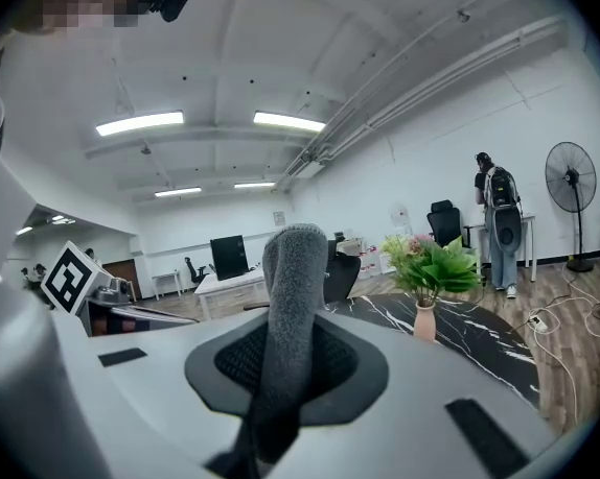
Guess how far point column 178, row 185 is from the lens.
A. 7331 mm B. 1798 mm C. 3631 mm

C

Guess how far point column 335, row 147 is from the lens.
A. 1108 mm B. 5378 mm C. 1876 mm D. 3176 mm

D

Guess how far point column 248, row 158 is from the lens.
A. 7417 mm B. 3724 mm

B

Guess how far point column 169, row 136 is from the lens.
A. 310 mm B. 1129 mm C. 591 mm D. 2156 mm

D

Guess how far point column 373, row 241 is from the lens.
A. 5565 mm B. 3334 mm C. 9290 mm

B

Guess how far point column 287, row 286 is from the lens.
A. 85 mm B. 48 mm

A

